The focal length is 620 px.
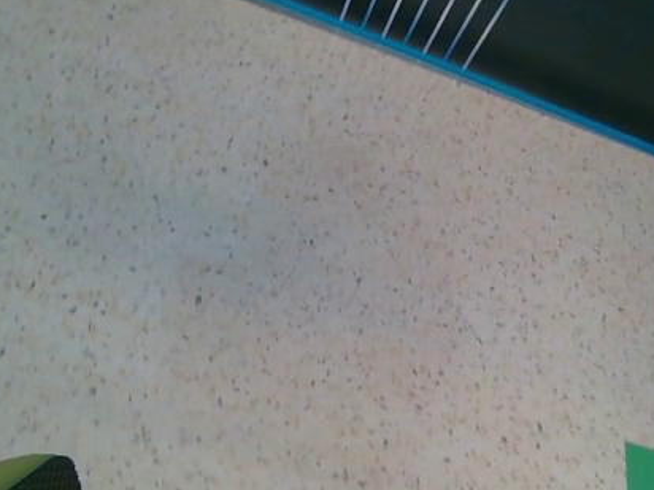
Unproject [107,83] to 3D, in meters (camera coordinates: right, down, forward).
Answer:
(-0.137, -0.101, 0.398)

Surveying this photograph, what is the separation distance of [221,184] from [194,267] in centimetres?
6.0

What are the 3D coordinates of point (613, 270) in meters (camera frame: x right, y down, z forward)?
(0.210, 0.019, 0.439)

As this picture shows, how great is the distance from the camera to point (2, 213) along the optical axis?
335 mm

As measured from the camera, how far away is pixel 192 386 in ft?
1.036

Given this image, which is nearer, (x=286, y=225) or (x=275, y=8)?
(x=286, y=225)

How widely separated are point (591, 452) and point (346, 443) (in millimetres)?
154

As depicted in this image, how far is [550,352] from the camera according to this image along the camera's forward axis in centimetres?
38.7

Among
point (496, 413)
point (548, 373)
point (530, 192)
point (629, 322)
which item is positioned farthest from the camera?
point (530, 192)

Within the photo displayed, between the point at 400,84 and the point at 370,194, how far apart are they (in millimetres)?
113

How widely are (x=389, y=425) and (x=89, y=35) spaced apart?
1.020ft

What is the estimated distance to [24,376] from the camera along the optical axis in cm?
29.7

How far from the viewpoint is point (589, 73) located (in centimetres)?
50.6

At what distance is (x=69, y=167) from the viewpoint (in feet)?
1.181

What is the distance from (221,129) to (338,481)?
0.228 meters

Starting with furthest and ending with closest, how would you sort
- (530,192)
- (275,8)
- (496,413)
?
(275,8)
(530,192)
(496,413)

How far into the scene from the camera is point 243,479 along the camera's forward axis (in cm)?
29.9

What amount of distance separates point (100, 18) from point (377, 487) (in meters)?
0.345

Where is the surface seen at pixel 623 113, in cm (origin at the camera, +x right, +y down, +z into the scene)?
(26.2, -11.7, 53.2)

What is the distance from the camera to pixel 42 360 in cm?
30.3

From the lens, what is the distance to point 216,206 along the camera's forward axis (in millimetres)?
374

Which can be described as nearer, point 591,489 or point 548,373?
point 591,489

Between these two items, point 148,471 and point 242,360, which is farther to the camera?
point 242,360
